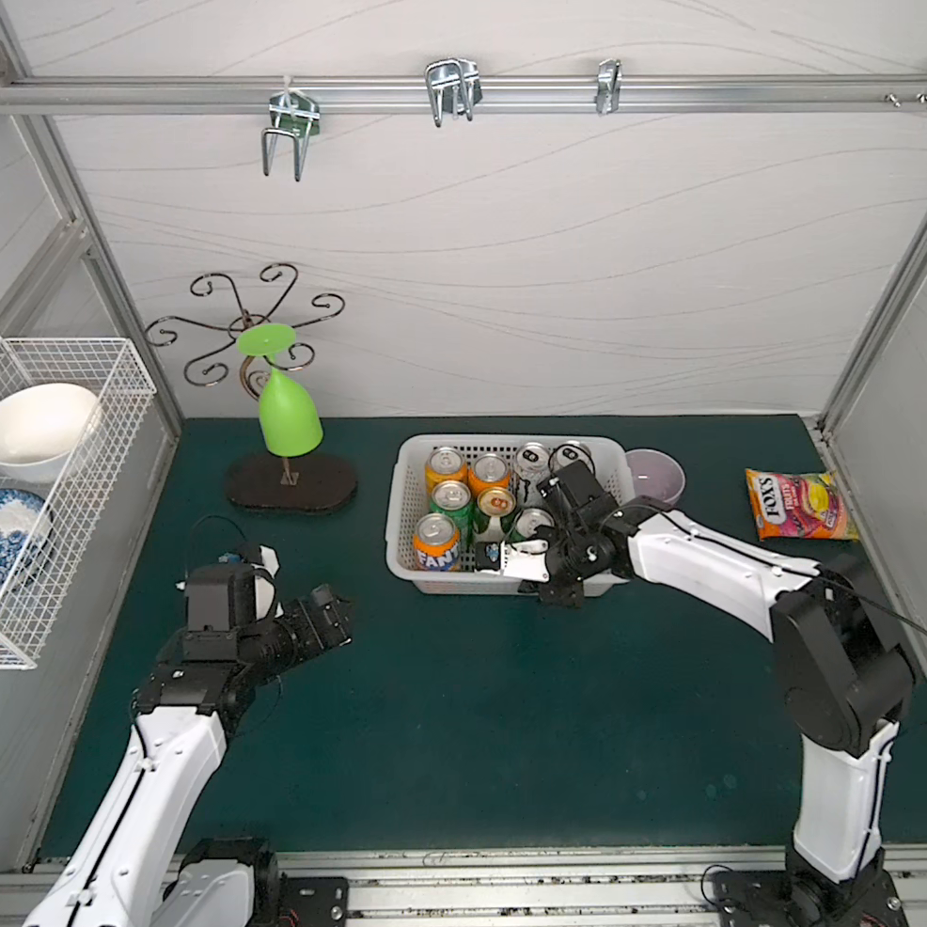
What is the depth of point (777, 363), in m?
1.19
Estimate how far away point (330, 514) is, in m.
1.11
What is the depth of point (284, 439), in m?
0.97
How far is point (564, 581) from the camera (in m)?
0.82
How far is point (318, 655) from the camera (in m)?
0.73
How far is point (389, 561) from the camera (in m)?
0.93
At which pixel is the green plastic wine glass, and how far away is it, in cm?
(290, 427), 95.5 cm
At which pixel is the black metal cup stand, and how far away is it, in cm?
(297, 483), 113.8 cm
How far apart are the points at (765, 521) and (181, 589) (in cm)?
86.1
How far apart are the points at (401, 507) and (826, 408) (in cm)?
81.8
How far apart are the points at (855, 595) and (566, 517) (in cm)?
30.8
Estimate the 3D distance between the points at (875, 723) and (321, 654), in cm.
51.5
